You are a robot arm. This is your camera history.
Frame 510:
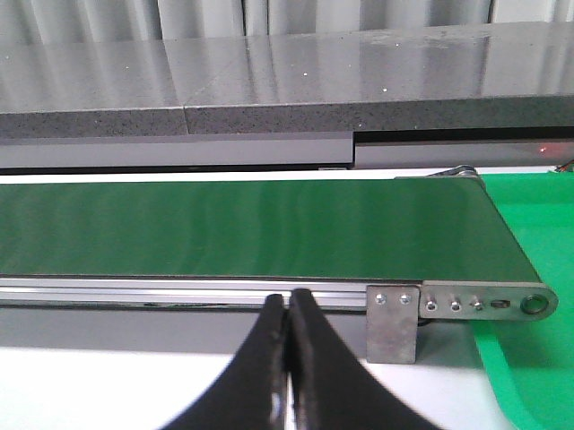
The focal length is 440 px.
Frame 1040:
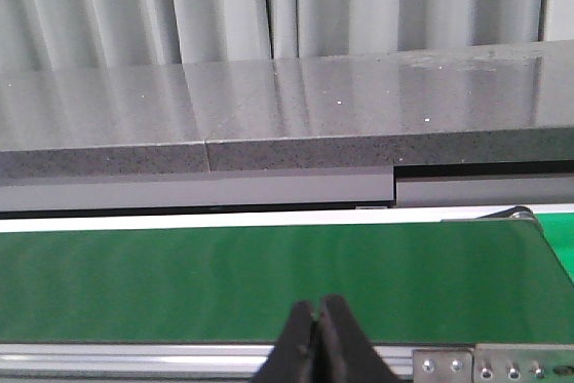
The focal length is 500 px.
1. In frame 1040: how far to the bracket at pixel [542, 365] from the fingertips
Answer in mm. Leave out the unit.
213
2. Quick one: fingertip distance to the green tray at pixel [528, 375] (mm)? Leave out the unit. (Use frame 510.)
254
